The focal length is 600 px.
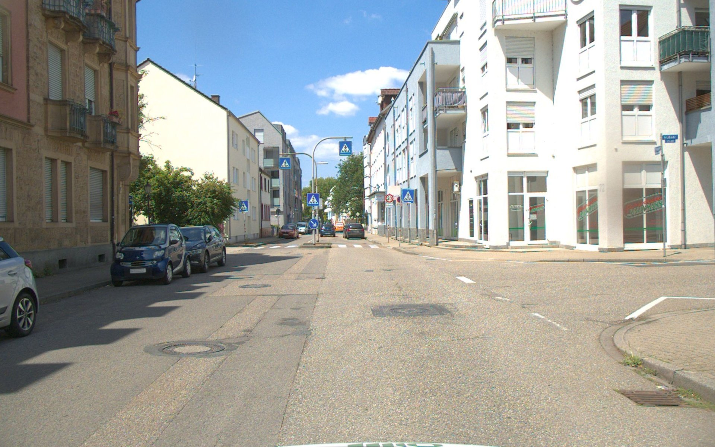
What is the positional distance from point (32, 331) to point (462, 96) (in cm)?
2610

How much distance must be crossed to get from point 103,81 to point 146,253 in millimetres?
9442

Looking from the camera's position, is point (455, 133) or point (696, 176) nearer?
point (696, 176)

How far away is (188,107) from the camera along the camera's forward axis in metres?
45.2

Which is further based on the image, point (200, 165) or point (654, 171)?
point (200, 165)

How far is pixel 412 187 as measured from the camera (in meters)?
40.1

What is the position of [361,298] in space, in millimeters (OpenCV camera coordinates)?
(-47, 1461, 11676)

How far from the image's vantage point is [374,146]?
71490 millimetres

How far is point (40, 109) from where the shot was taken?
1730 centimetres

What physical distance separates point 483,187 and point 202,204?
20.5 metres

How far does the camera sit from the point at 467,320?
8.97 meters

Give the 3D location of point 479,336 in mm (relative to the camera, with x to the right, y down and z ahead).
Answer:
(1519, 1454, 7849)

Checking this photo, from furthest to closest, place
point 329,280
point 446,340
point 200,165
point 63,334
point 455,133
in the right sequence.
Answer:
point 200,165 → point 455,133 → point 329,280 → point 63,334 → point 446,340

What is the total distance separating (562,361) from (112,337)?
19.6 ft

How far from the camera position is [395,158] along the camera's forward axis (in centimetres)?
4901

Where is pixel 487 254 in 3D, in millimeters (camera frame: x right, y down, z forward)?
(5162, 1374, 25044)

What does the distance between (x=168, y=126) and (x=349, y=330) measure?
132 feet

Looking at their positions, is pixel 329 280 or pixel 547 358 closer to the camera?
pixel 547 358

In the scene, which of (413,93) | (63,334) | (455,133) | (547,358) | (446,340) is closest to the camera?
(547,358)

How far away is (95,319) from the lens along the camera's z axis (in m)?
10.1

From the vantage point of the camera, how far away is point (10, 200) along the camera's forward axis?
15839 mm

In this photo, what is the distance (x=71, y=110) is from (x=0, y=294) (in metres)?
12.6

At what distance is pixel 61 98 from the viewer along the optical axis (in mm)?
18985
